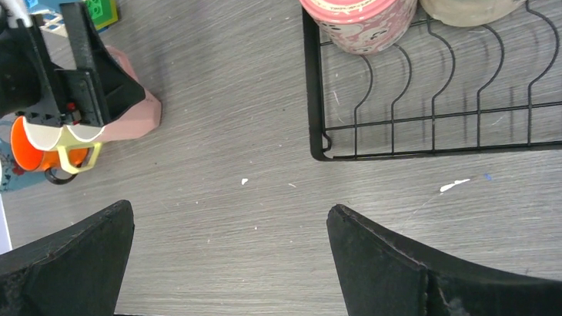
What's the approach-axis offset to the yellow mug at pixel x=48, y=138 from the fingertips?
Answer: 24.2 cm
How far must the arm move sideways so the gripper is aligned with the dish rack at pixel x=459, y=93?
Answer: 21.8 cm right
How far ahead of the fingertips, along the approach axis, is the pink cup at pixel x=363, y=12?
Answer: 14.6 cm
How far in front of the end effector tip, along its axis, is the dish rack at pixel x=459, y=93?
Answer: 17.8 cm
